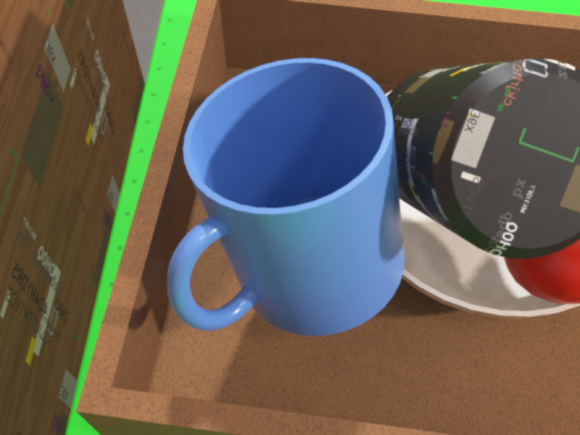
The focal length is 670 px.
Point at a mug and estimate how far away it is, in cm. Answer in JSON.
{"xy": [291, 162], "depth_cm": 36.8}
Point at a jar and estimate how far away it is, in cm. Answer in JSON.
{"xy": [493, 153], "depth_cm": 26.9}
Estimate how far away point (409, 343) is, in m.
0.407
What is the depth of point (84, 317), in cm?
79.7
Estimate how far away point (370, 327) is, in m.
0.412
